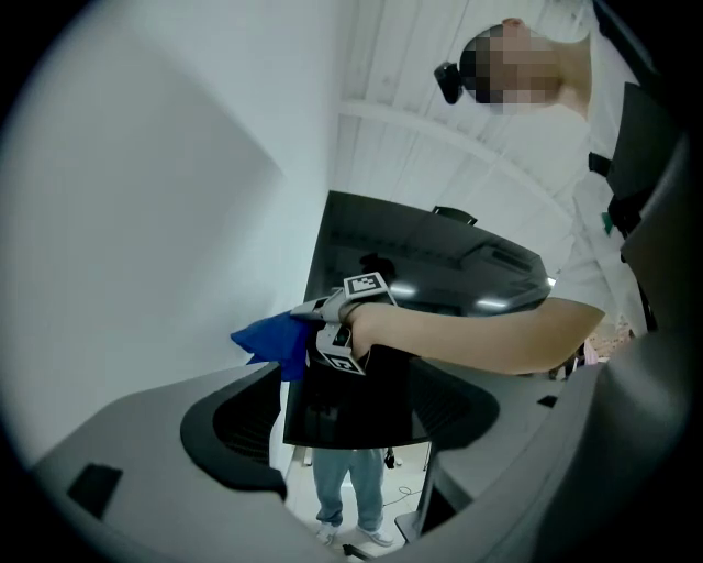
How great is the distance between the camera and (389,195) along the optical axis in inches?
73.90

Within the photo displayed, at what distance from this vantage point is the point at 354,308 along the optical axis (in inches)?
10.32

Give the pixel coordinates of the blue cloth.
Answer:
[274,339]

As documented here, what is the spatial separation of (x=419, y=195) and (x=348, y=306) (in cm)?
204.1

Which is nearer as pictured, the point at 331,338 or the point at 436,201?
the point at 331,338

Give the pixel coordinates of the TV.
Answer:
(428, 276)

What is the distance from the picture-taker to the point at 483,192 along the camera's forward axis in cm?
157.5

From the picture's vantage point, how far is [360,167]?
62.38 inches

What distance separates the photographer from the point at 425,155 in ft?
4.449

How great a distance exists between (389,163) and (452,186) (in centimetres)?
79.0

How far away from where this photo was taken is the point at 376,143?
1.325 m

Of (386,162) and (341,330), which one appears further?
(386,162)

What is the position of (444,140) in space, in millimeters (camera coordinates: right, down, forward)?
(862, -1308, 1170)

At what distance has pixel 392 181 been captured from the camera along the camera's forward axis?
1705 mm

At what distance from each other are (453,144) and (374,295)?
185.0cm

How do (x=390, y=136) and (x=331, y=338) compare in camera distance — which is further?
(x=390, y=136)

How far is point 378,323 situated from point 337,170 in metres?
1.899

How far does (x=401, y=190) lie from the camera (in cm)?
179.6

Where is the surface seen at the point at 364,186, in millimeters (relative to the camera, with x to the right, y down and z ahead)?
(134, -1092, 1803)
